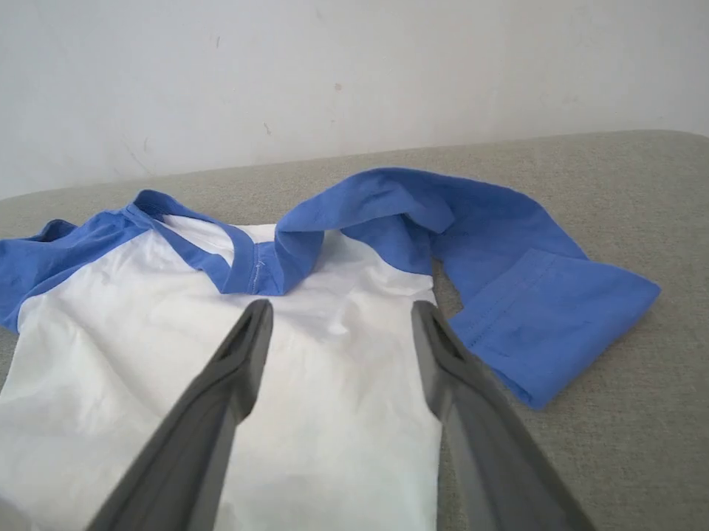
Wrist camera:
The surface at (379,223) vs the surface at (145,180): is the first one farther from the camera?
No.
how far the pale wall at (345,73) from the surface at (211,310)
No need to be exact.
39 centimetres.
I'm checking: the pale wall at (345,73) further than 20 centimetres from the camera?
Yes.
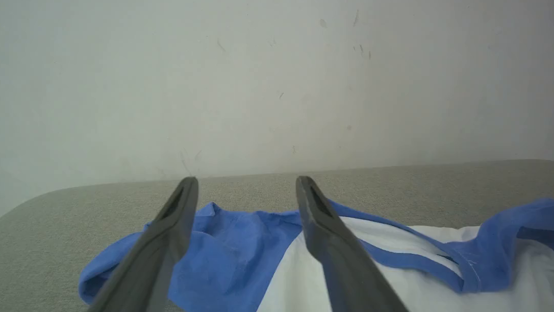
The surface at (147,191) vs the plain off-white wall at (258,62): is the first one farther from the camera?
No.
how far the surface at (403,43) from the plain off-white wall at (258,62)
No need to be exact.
29 centimetres.
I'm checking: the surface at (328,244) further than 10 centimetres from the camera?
No.
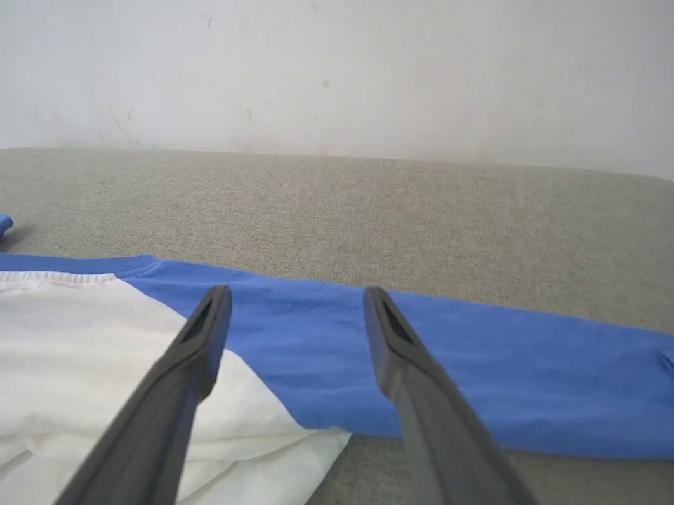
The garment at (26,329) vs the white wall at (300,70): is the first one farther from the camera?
No.
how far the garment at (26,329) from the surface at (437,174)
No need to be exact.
38 centimetres.
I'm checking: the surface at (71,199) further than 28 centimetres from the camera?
Yes.
